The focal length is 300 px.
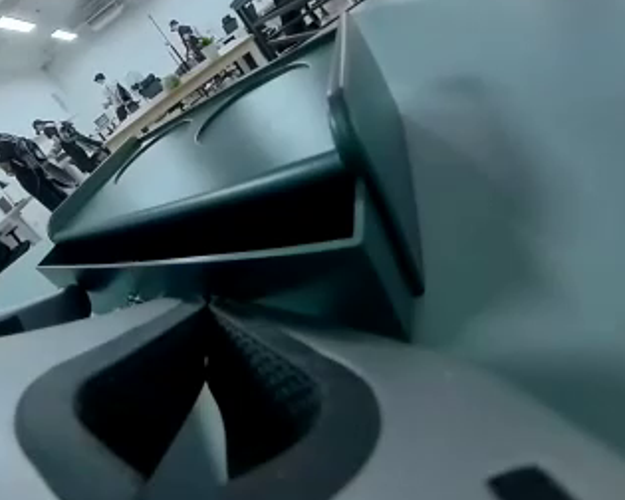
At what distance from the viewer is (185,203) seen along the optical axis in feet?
0.366

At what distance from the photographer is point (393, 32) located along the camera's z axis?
12.34 inches

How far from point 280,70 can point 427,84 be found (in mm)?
116

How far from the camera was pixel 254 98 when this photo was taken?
0.160 meters

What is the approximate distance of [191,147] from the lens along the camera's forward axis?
0.154m

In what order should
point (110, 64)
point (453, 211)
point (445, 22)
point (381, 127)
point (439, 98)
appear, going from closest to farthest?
point (381, 127)
point (453, 211)
point (439, 98)
point (445, 22)
point (110, 64)

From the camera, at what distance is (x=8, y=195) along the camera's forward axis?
2478 millimetres

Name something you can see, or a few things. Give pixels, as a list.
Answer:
- drawer (314, 268)

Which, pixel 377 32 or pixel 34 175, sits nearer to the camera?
pixel 377 32

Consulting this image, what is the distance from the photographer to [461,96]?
186 mm

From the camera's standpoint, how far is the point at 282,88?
146 millimetres

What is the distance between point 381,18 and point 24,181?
3623 mm

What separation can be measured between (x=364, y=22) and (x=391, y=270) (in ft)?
1.524

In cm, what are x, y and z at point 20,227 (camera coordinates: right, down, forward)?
(-332.7, -1.9, 247.1)

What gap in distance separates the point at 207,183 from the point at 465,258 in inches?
4.20

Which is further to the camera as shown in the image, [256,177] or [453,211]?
[453,211]

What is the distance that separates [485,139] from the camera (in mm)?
155

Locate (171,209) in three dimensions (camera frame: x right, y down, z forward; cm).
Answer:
(-5.8, -1.5, 11.5)
